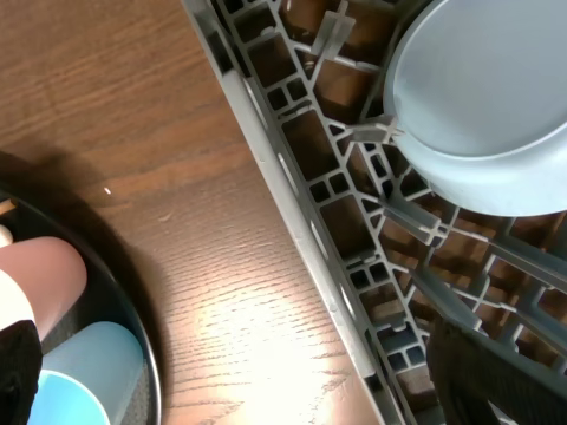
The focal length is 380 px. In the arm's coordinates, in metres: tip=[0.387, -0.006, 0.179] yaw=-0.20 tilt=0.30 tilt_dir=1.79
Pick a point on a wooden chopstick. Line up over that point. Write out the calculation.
Wooden chopstick: pixel (6, 206)
Where the gripper would land: (265, 218)
Offset right in the image ≈ -0.196 m
Offset up in the image ≈ 0.006 m
Image right, in the arm's axes = (cos(yaw), sin(yaw)) = (cos(-0.20), sin(-0.20)) = (0.980, -0.199)
Image up, in the arm's axes = (-sin(yaw), cos(yaw)) = (0.199, 0.980)
Move = offset right · image right + offset up · image up = -0.196 · (0.980, -0.199) + 0.006 · (0.199, 0.980) = (-0.191, 0.045) m
Goal = tip + move = (0.387, -0.006) + (-0.191, 0.045) = (0.196, 0.039) m
Distance to move = √((-0.191)² + 0.045²) = 0.196 m
Lined up to begin with (within 0.02 m)? 0.196 ≥ 0.02, so no
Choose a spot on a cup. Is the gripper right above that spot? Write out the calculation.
Cup: pixel (19, 282)
Where the gripper would land: (265, 218)
Offset right in the image ≈ -0.135 m
Offset up in the image ≈ -0.026 m
Image right, in the arm's axes = (cos(yaw), sin(yaw)) = (cos(-0.20), sin(-0.20)) = (0.980, -0.199)
Image up, in the arm's axes = (-sin(yaw), cos(yaw)) = (0.199, 0.980)
Move = offset right · image right + offset up · image up = -0.135 · (0.980, -0.199) + (-0.026) · (0.199, 0.980) = (-0.137, 0.001) m
Goal = tip + move = (0.387, -0.006) + (-0.137, 0.001) = (0.250, -0.005) m
Distance to move = √((-0.137)² + 0.001²) = 0.137 m
Lined up (within 0.02 m)? 0.137 ≥ 0.02, so no
